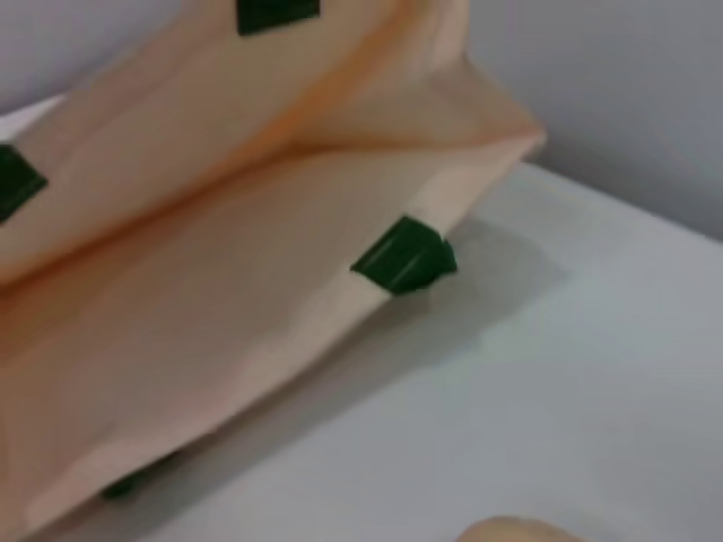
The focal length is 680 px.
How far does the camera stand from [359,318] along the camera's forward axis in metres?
0.334

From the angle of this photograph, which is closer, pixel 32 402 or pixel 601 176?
pixel 32 402

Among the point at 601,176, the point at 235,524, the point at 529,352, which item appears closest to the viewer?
the point at 235,524

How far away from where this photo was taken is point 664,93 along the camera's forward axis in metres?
0.405

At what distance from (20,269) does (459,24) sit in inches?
10.94

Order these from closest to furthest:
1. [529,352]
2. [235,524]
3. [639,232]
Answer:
[235,524]
[529,352]
[639,232]

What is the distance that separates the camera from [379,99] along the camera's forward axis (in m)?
0.391

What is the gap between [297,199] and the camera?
16.29 inches

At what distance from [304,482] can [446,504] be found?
6.1 cm

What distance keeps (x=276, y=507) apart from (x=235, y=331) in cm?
9.9

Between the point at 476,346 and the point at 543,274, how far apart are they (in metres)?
0.063

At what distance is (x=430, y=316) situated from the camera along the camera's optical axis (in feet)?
1.164

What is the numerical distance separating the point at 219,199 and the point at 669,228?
0.877 feet

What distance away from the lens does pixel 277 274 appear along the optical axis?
0.373 m

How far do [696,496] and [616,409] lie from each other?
46 millimetres

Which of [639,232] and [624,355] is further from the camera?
[639,232]

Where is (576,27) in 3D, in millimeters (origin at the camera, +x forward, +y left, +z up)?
(435, -131, 155)

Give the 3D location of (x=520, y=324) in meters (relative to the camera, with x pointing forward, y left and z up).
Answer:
(0.342, -0.075, -0.026)

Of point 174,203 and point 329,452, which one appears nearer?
point 329,452

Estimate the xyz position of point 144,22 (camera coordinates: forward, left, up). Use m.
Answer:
(0.818, 0.267, 0.297)

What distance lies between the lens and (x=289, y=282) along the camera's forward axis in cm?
36.6

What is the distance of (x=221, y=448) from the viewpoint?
0.311 meters

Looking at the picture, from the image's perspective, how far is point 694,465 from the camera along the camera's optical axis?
0.275 meters
